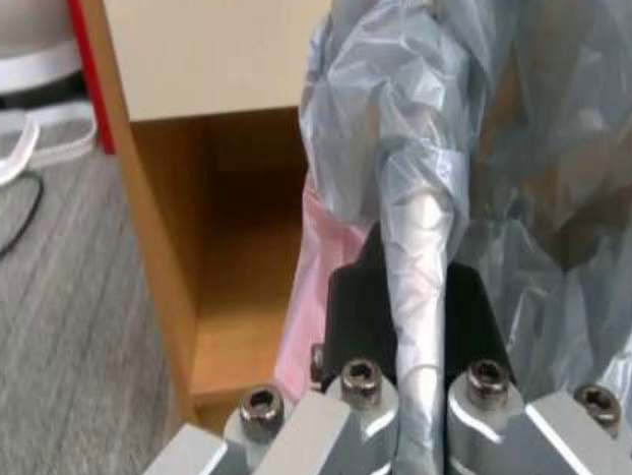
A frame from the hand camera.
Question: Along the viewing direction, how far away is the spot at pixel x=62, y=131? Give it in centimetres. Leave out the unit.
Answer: 92.0

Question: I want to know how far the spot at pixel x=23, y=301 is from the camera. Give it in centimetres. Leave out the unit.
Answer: 64.6

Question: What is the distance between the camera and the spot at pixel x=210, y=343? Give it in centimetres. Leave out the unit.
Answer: 48.7

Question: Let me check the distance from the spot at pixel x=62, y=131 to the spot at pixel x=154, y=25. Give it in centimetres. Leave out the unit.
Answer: 71.8

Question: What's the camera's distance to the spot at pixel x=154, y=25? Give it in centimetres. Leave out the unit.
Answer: 29.8

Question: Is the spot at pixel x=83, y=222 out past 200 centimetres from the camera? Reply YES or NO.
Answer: NO

